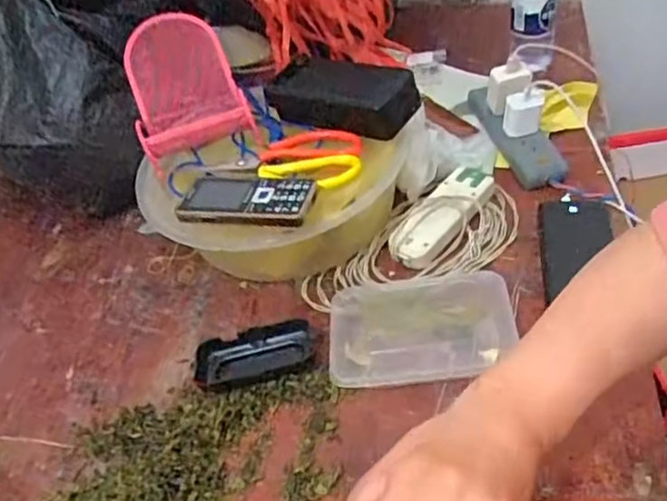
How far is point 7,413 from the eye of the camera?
613mm

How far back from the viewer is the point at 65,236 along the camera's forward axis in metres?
0.79

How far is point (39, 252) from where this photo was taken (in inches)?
30.52

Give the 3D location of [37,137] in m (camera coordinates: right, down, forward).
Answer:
(-0.311, -0.119, 0.733)

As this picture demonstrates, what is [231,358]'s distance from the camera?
595mm

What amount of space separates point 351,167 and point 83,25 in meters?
0.34

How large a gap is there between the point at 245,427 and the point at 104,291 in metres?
0.26

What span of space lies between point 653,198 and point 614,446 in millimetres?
719

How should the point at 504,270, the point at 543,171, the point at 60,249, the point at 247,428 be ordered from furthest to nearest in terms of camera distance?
the point at 60,249
the point at 543,171
the point at 504,270
the point at 247,428

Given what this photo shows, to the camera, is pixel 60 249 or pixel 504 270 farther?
pixel 60 249

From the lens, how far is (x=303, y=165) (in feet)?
2.06

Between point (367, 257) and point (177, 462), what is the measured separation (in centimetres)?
27.0

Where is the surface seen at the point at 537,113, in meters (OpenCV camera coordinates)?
(0.238, -0.158, 0.695)

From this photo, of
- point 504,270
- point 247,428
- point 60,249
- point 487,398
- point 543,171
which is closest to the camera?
point 487,398

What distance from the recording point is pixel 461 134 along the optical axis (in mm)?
740

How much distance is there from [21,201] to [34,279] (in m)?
0.17

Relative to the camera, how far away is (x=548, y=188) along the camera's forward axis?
66.9cm

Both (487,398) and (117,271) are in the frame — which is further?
(117,271)

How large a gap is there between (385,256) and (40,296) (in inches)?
14.70

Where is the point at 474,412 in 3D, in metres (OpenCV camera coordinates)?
(0.078, 0.090, 0.328)

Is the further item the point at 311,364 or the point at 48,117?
the point at 48,117

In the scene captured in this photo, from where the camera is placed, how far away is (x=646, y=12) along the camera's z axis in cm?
96.7

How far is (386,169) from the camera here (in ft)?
2.04
